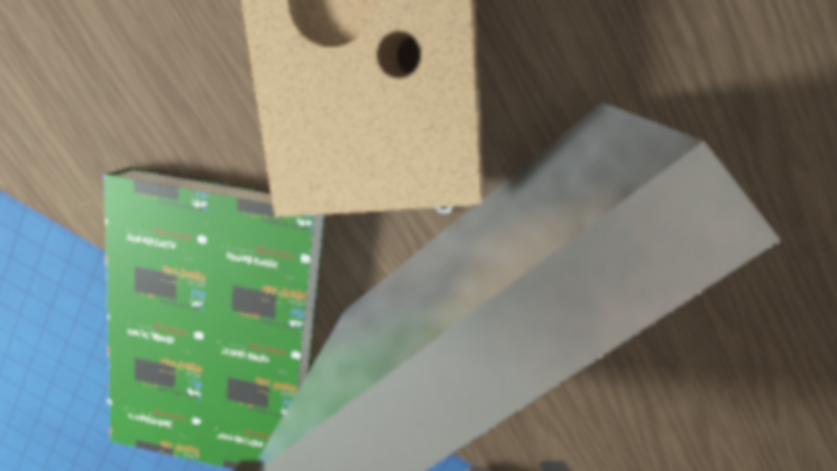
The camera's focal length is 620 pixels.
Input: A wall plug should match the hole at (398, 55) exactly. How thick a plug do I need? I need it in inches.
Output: Roughly 0.8 inches.
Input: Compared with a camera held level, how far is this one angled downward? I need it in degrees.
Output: Roughly 73 degrees.
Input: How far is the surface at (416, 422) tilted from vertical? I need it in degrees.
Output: Roughly 90 degrees.
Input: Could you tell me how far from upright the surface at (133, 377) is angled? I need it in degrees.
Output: Roughly 90 degrees.
